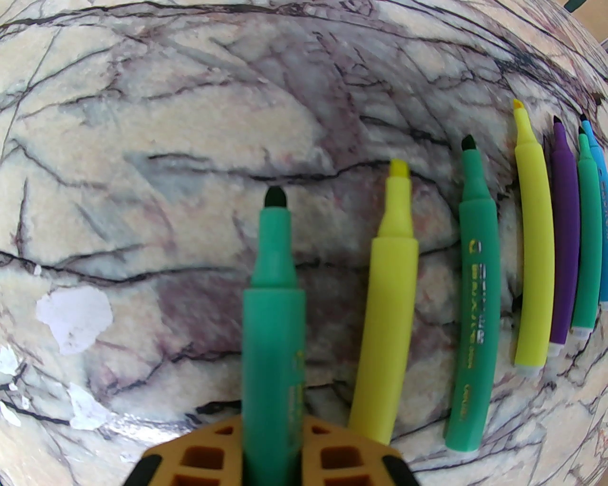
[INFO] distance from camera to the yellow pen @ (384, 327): 8.5 centimeters
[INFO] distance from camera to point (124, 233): 9.8 centimeters
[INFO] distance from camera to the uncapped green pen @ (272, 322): 6.6 centimeters
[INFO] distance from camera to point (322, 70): 10.6 centimeters
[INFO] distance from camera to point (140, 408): 9.3 centimeters
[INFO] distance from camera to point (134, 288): 9.7 centimeters
